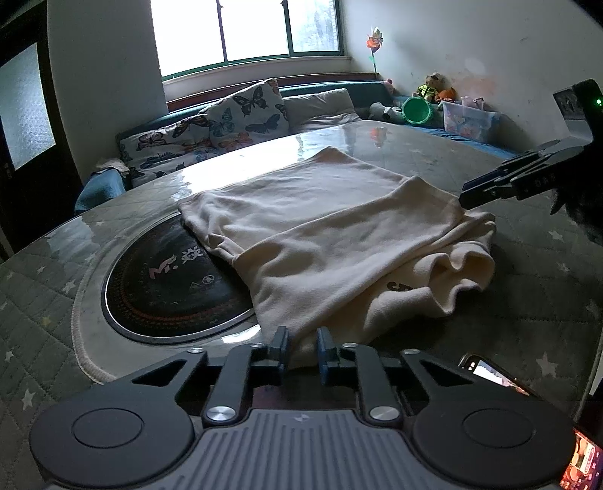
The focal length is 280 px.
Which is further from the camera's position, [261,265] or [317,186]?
[317,186]

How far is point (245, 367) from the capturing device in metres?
0.087

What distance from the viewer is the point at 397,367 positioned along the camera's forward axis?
92mm

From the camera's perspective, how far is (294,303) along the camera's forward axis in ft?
0.619

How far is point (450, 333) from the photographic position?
0.177 metres

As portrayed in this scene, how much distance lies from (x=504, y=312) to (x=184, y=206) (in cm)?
39.0

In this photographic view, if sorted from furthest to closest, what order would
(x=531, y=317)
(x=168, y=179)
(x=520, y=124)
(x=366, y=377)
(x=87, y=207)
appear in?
(x=520, y=124)
(x=87, y=207)
(x=168, y=179)
(x=531, y=317)
(x=366, y=377)

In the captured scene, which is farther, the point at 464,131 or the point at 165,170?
the point at 464,131

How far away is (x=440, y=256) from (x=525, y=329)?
0.313ft

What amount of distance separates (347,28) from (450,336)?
11.222 ft

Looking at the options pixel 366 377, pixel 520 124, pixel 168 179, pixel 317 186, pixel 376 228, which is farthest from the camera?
pixel 520 124

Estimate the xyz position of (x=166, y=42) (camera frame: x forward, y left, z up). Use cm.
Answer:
(172.8, 124.0, 204.2)

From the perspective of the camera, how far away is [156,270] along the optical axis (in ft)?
0.907

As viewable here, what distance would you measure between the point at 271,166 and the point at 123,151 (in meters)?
1.548

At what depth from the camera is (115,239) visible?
0.341 meters

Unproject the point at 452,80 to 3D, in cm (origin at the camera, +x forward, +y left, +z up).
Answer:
(167.8, -122.7, 151.4)

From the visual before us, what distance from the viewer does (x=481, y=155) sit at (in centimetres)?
47.3

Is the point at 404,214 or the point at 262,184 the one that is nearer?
the point at 404,214

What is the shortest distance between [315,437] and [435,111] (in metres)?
2.380

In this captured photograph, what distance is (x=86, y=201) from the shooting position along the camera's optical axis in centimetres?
96.0

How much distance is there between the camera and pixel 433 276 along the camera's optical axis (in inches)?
8.07

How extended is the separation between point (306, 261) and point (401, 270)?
0.076 m

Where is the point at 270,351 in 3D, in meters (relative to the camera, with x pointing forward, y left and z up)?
(0.109, 0.013, -0.035)
